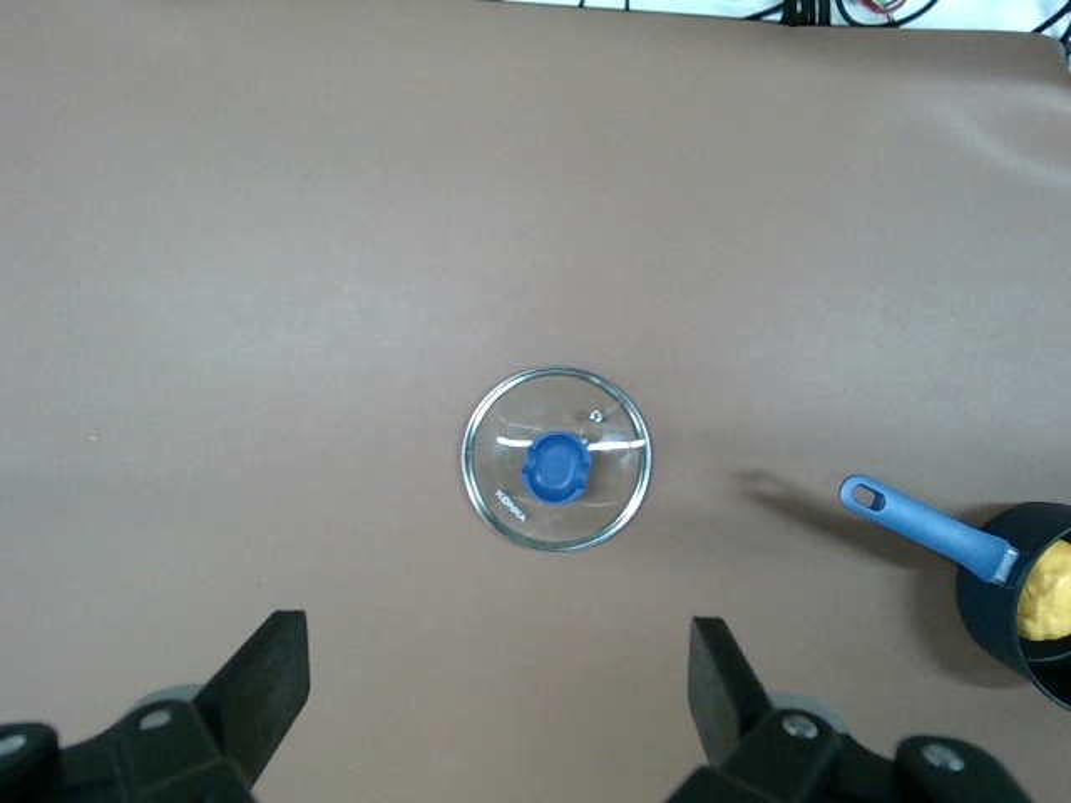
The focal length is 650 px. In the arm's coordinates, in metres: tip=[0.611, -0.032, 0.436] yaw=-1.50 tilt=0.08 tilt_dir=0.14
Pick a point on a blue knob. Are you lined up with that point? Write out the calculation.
Blue knob: at (556, 469)
Spot straight below the gripper: (532, 479)
Error right in the picture ≈ 0.021 m
Error up in the picture ≈ 0.009 m
Picture right, in the arm's axes = (cos(yaw), sin(yaw)) = (cos(-1.50), sin(-1.50)) = (0.071, -0.997)
Picture up, in the arm's axes = (-sin(yaw), cos(yaw)) = (0.997, 0.071)
Move = error right × picture right + error up × picture up = 0.021 × (0.071, -0.997) + 0.009 × (0.997, 0.071) = (0.010, -0.020) m
New position = tip + move = (0.611, -0.032) + (0.010, -0.020) = (0.621, -0.052) m
Distance to move = √(0.010² + (-0.020)²) = 0.022 m
Lined up (within 0.02 m)? 0.022 ≥ 0.02, so no
